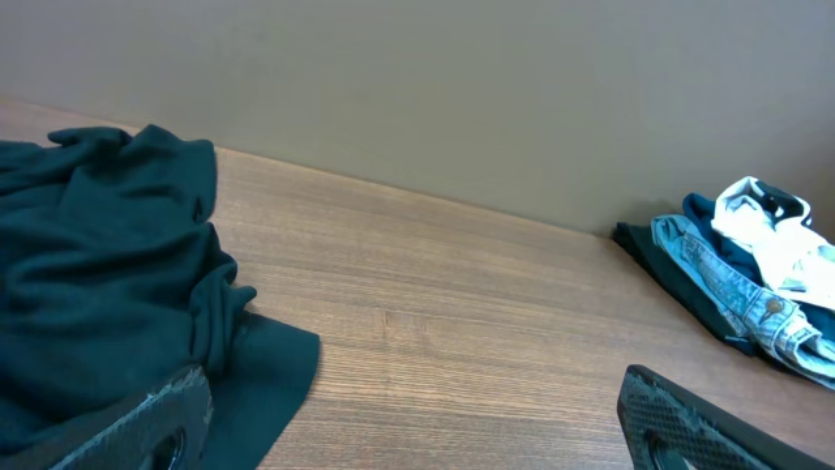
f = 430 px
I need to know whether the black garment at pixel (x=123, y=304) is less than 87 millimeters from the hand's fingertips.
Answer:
nope
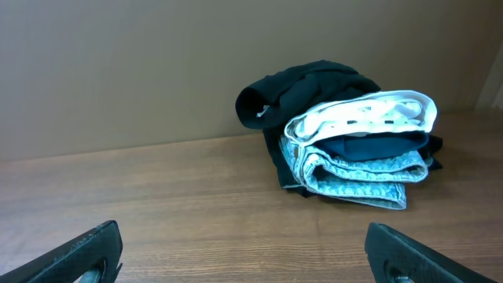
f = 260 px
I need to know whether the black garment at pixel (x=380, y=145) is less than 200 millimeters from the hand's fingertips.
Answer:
nope
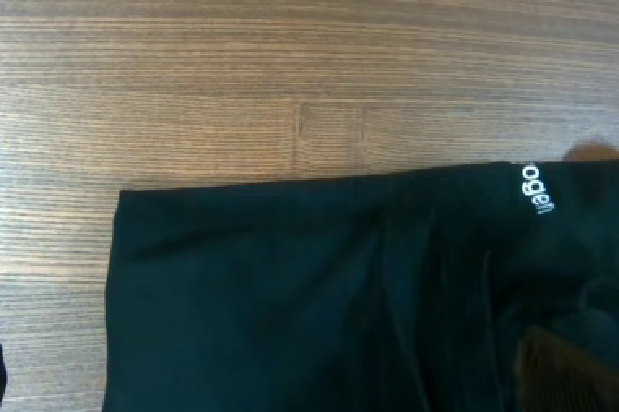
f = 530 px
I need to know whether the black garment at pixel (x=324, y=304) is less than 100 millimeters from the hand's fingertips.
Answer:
nope
